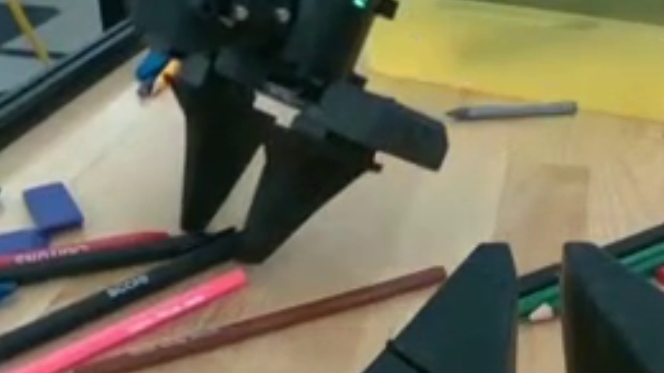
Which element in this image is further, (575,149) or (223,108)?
(575,149)

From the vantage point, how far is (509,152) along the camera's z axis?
493 millimetres

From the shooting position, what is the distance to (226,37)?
386 millimetres

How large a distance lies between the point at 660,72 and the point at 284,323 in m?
0.307

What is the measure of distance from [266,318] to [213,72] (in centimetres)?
12.3

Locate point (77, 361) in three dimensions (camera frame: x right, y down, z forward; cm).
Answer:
(-10.0, 7.0, 35.6)

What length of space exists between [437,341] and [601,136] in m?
0.463

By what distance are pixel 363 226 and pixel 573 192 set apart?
12.0 cm

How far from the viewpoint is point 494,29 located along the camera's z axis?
551 millimetres

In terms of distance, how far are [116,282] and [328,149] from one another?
0.119 metres

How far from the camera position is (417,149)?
35.6 centimetres

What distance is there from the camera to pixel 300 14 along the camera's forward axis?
379 millimetres

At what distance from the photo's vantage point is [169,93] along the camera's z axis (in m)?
0.593

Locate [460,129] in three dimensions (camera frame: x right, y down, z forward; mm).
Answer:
(84, -37, 525)

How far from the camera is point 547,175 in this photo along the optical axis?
0.468 meters

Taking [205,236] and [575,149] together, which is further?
[575,149]

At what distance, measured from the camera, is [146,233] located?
0.430 m

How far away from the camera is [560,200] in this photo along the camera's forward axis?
441 mm

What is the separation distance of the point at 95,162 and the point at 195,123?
0.367ft

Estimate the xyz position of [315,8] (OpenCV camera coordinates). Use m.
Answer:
(-0.006, -0.081, 0.378)
